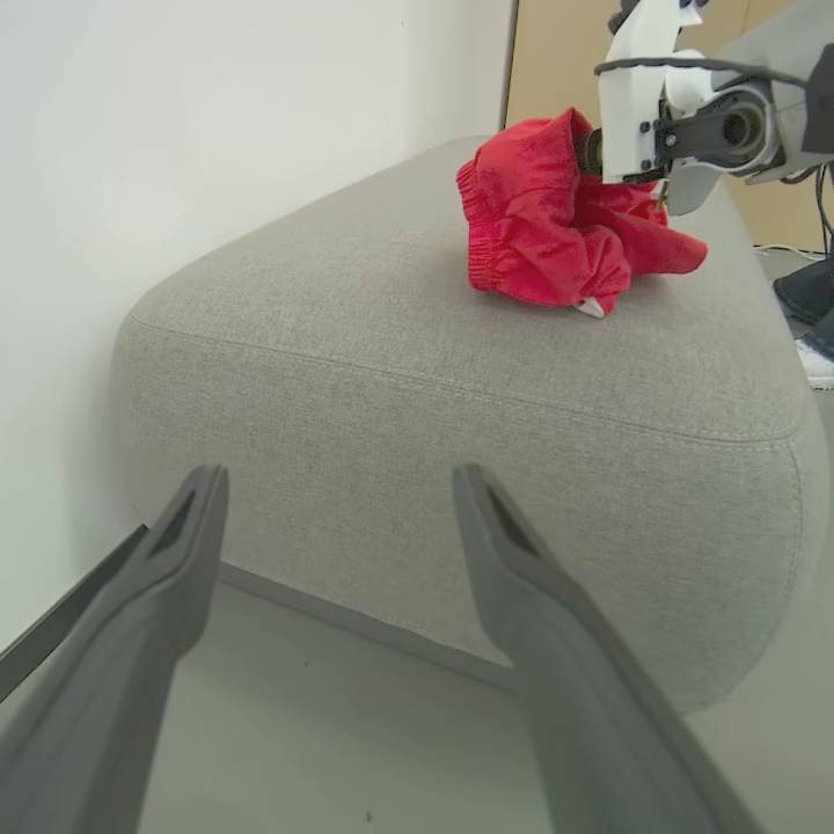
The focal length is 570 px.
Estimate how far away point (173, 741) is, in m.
0.49
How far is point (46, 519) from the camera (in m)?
0.54
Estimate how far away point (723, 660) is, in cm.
36.0
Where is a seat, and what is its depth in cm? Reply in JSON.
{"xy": [422, 382], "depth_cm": 37.7}
